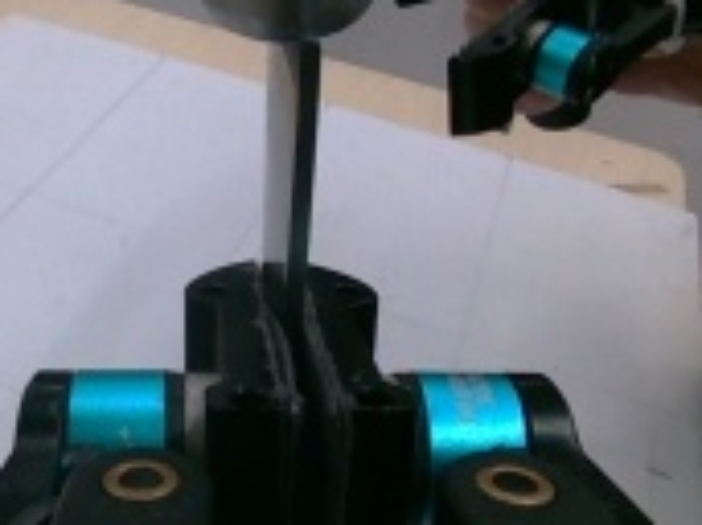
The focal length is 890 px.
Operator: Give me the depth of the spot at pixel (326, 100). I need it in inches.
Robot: 25.6 inches or so.
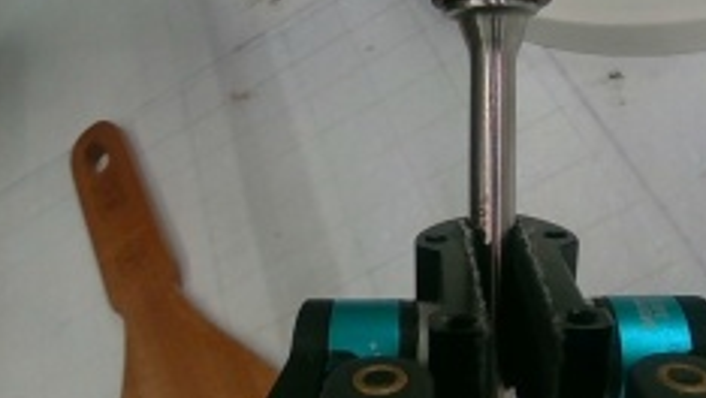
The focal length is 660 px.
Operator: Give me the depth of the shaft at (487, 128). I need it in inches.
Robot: 4.2 inches or so.
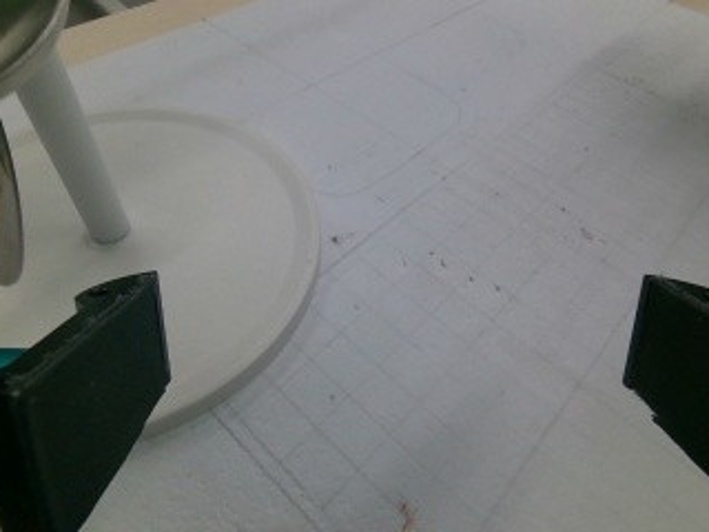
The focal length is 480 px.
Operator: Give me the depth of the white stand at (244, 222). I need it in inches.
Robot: 9.8 inches or so.
